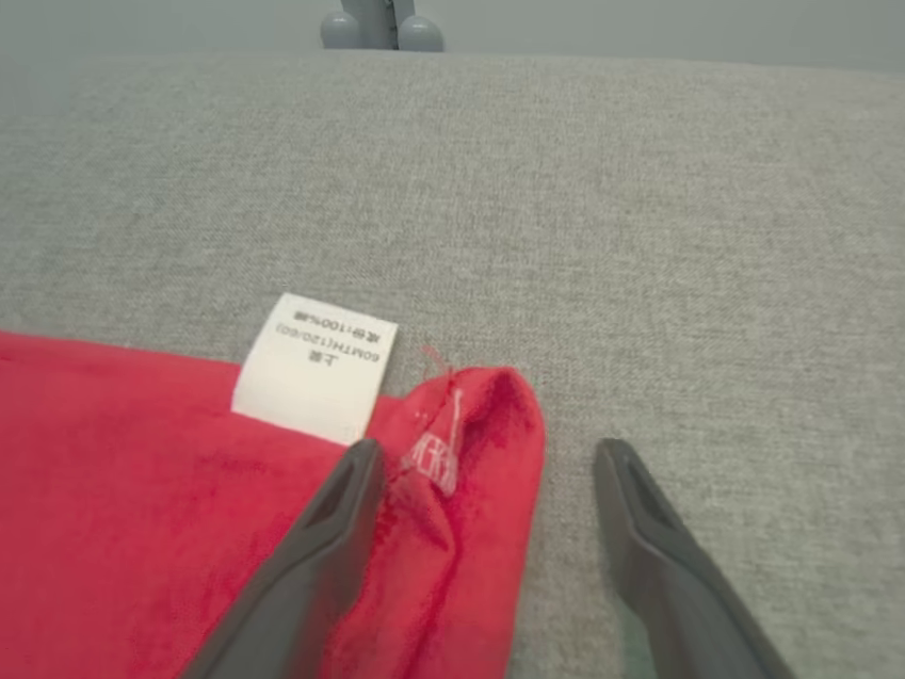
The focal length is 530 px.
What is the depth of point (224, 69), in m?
0.195
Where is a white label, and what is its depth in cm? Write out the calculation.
Pixel: (316, 367)
Endpoints: (251, 349), (380, 387)
Size in the image = sqrt((380 - 251)^2 + (387 - 349)^2) = 134 px
True size: about 2.7 cm
Depth = focal length * true size / size in the image = 530 * 2.7 / 134 = 10.7 cm
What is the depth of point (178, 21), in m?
0.487
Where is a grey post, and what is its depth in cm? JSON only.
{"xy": [376, 15], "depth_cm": 47.6}
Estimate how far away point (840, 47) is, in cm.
41.7
